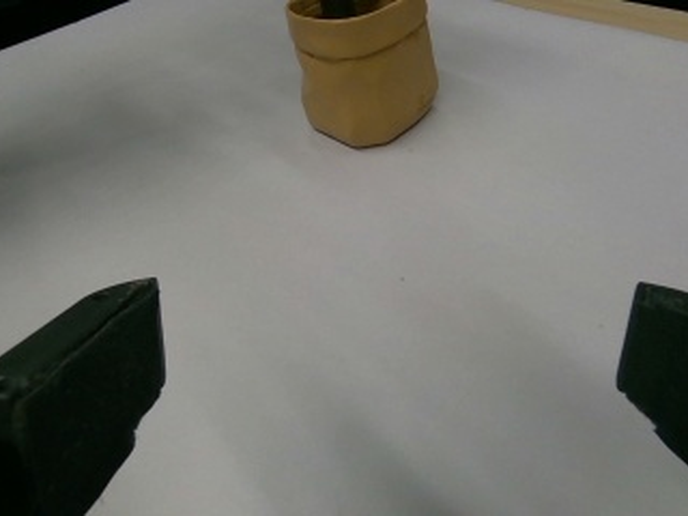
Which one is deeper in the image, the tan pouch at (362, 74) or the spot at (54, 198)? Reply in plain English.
For the spot at (54, 198) versus the tan pouch at (362, 74), the deeper object is the spot at (54, 198).
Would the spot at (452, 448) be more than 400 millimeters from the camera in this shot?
No
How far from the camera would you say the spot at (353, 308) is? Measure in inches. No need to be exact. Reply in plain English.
The camera sees the spot at (353, 308) at a depth of 8 inches.
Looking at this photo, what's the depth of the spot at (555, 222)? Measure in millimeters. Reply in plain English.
Along the camera's viewing axis, the spot at (555, 222) is 223 millimeters out.
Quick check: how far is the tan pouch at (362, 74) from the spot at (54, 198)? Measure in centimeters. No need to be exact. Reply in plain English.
The Euclidean distance from the tan pouch at (362, 74) to the spot at (54, 198) measures 21 centimeters.
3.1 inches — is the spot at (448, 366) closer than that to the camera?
No
